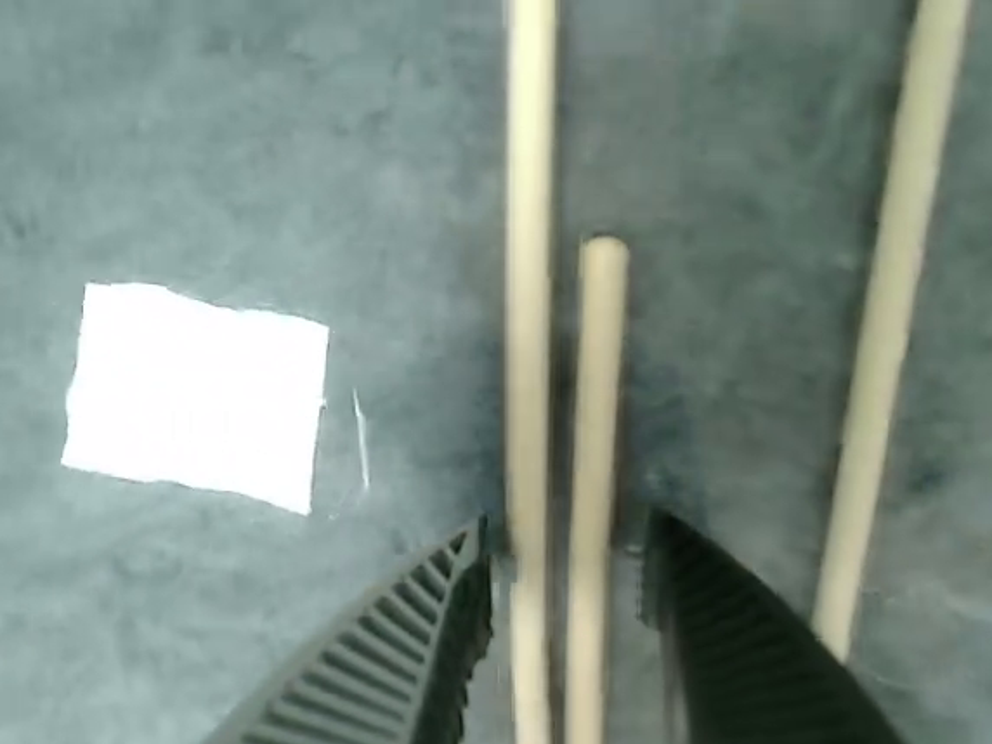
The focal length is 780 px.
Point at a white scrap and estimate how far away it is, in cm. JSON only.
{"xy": [193, 394], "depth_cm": 10.9}
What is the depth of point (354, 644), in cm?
9.5
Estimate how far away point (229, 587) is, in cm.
12.1
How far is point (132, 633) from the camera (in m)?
0.12
